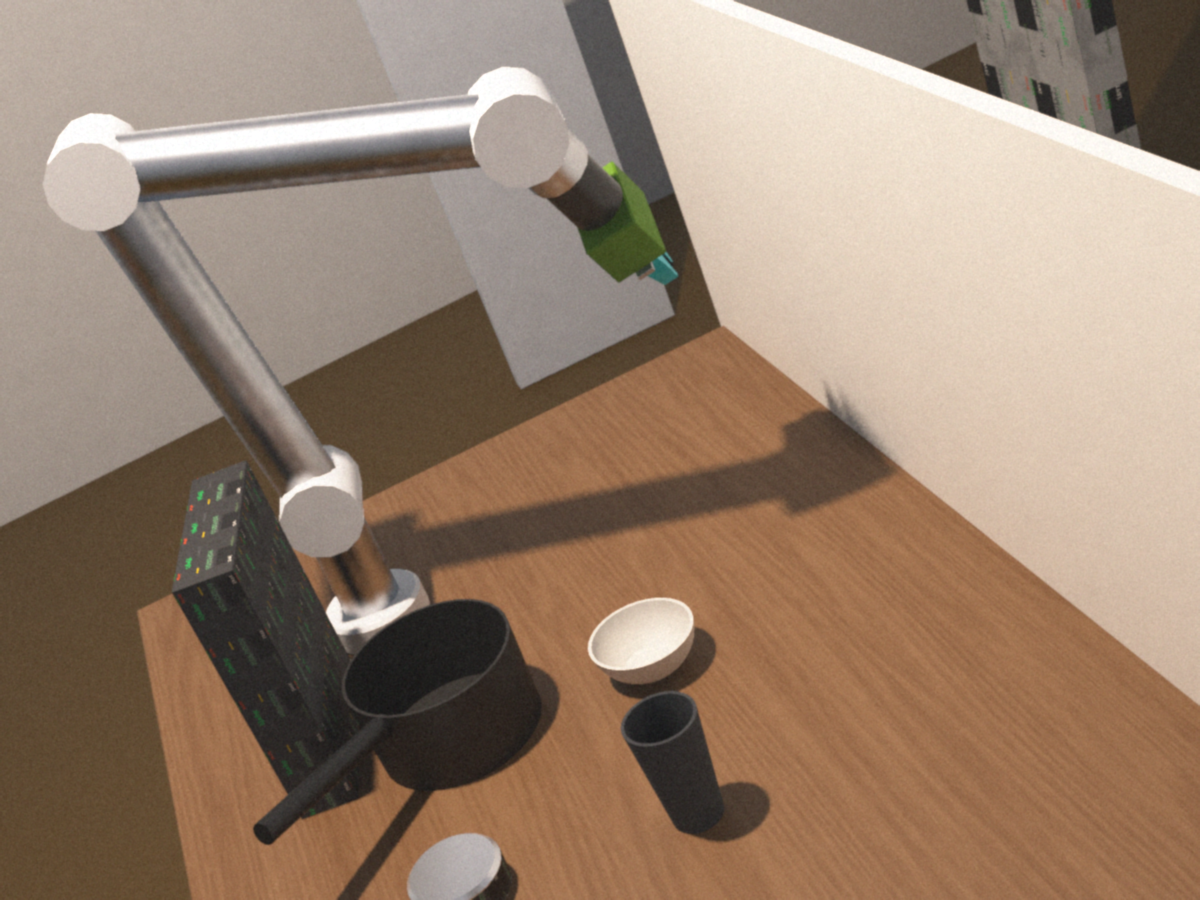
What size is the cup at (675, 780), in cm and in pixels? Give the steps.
Actual size ≈ 11.9 cm
Edge pixels: (652, 695), (690, 833)
Apparent size = √((690 - 652)² + (833 - 695)²) = 143 px
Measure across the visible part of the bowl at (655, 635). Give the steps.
Actual size ≈ 10.2 cm
Edge pixels: (597, 665), (692, 618)
Apparent size = √((692 - 597)² + (665 - 618)²) = 106 px
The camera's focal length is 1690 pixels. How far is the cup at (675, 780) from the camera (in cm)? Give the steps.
Depth = focal length × actual size / apparent size = 1690 × 11.9 / 143 = 140.6 cm
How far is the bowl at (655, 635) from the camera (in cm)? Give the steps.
Depth = focal length × actual size / apparent size = 1690 × 10.2 / 106 = 162.6 cm
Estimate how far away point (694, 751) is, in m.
1.372
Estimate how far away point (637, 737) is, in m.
1.406
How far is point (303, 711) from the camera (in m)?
1.554
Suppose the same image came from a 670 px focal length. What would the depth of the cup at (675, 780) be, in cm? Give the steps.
Depth = focal length × actual size / apparent size = 670 × 11.9 / 143 = 55.8 cm
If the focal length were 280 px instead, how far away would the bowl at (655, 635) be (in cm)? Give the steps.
Depth = focal length × actual size / apparent size = 280 × 10.2 / 106 = 26.9 cm
